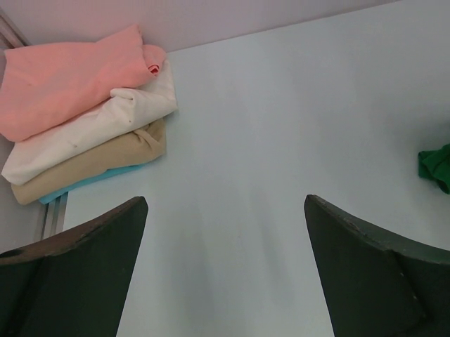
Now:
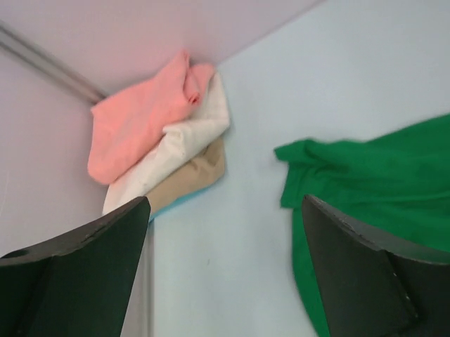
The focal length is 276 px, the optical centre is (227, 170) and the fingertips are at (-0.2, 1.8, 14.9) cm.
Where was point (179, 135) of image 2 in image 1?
[131, 100]
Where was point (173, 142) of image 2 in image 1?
[122, 106]
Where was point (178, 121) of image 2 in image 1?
[130, 88]
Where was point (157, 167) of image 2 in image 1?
[97, 129]
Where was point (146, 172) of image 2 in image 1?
[80, 132]
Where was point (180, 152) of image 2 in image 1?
[127, 118]
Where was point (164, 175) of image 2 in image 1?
[102, 139]
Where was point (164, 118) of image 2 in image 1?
[115, 79]
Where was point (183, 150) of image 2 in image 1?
[131, 117]
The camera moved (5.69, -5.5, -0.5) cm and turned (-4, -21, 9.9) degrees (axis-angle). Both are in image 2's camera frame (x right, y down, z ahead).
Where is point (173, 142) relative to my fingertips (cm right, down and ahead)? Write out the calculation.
In image 1: (122, 106)
Lens distortion: small
With the camera's turn undone = (122, 106) rotated by (4, 21, -9.9) degrees = (216, 100)
Disparity in x = 216 - 173 = 43 px
Pixels from centre = 216 - 227 = -11 px
Depth = (focal length × move right - pixels from centre × move ahead) / disparity = (276 × 5.69 - (-11) × (-0.5)) / 43 = (1570.44 - 5.5) / 43 = 1564.94 / 43 = 36.4 cm
Right of the camera = (x - centre x) × depth / focal length = (173 - 227) × 36.4 / 276 = -7.1 cm
Down from the camera = (y - centre y) × depth / focal length = (142 - 170) × 36.4 / 276 = -3.7 cm
From the fingertips = (right, down, depth) - fingertips = (-7.1, -3.7, 36.4) - (-0.2, 1.8, 14.9) = (-6.9, -5.5, 21.5) cm
Would the fingertips close on that exact spot? no
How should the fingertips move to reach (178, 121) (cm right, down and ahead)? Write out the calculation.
In image 1: (130, 88)
Lens distortion: small
With the camera's turn undone = (130, 88) rotated by (4, 21, -9.9) degrees = (220, 81)
Disparity in x = 220 - 178 = 42 px
Pixels from centre = 220 - 227 = -7 px
Depth = (focal length × move right - pixels from centre × move ahead) / disparity = (276 × 5.69 - (-7) × (-0.5)) / 42 = (1570.44 - 3.5) / 42 = 1566.94 / 42 = 37.3 cm
Right of the camera = (x - centre x) × depth / focal length = (178 - 227) × 37.3 / 276 = -6.6 cm
Down from the camera = (y - centre y) × depth / focal length = (121 - 170) × 37.3 / 276 = -6.6 cm
From the fingertips = (right, down, depth) - fingertips = (-6.6, -6.6, 37.3) - (-0.2, 1.8, 14.9) = (-6.4, -8.4, 22.4) cm
Would the fingertips close on that exact spot? no
